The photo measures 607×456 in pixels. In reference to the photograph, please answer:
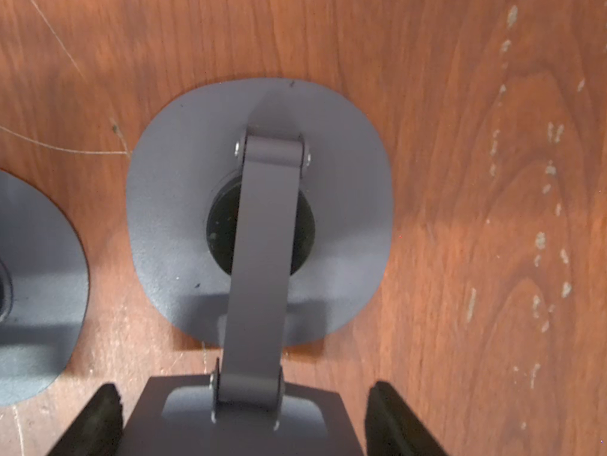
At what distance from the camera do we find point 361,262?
133 mm

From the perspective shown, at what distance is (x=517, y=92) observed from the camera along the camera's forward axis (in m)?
0.12

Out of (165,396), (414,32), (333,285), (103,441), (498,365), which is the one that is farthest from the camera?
(498,365)

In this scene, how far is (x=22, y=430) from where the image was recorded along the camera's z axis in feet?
0.46

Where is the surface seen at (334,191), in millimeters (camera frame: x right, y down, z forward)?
(8, -11, 124)

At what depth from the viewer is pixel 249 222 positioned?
10.0cm

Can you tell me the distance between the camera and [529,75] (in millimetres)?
122

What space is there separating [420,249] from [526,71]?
0.187 ft

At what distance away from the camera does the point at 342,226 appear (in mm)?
128

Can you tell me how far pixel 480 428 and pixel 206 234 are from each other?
0.12 metres

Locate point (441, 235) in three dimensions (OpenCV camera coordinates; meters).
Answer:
(0.042, 0.001, 0.135)

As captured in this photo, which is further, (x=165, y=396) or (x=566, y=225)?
(x=566, y=225)

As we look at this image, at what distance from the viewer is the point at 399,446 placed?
7.3cm

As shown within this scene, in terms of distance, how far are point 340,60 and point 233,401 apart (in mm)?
86

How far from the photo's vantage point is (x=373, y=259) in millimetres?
134

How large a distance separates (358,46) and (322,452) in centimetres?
9.2

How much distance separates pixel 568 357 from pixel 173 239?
0.14m

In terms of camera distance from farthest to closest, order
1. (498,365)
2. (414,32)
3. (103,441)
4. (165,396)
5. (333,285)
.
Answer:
(498,365), (333,285), (414,32), (165,396), (103,441)

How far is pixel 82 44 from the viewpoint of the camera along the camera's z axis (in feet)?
0.33

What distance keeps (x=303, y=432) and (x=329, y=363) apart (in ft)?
0.20

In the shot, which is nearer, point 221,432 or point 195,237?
point 221,432

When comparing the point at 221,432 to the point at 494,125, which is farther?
the point at 494,125

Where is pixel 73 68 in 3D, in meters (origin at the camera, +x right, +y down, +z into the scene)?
(-0.065, -0.042, 0.103)
